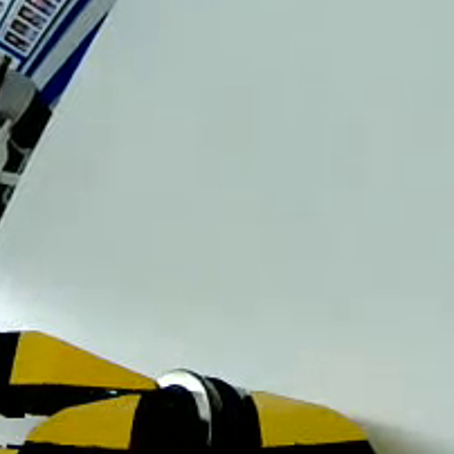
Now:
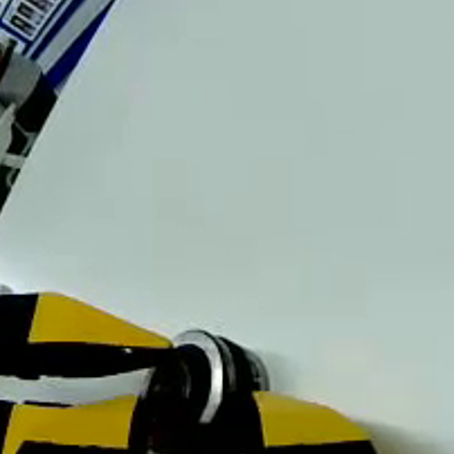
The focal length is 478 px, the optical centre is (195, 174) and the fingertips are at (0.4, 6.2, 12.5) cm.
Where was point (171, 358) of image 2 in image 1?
[158, 396]
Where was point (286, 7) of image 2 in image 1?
[275, 24]
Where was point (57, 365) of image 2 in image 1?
[41, 403]
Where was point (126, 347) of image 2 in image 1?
[110, 388]
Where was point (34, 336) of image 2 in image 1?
[16, 377]
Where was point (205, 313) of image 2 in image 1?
[193, 348]
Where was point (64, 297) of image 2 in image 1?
[45, 336]
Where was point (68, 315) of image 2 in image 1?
[50, 355]
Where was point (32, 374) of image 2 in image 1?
[17, 412]
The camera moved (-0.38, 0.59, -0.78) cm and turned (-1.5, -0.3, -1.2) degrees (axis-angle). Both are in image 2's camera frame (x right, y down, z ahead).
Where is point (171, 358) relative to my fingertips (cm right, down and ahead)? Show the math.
Match in image 1: (158, 396)
Lens distortion: too large to triangulate
Depth: about 13.9 cm
Right of the camera: about -0.7 cm
Down from the camera: about 5.7 cm
Offset = (right, down, depth) - fingertips = (-0.7, 5.7, 13.9) - (0.4, 6.2, 12.5) = (-1.1, -0.5, 1.4) cm
Between the fingers? maybe
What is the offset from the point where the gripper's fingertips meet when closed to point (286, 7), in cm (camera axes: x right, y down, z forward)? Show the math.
Match in image 1: (275, 24)
Lens distortion: too large to triangulate
Depth: about 26.3 cm
Right of the camera: about 5.3 cm
Down from the camera: about -9.7 cm
Offset = (right, down, depth) - fingertips = (5.3, -9.7, 26.3) - (0.4, 6.2, 12.5) = (4.9, -15.9, 13.8) cm
Between the fingers? no
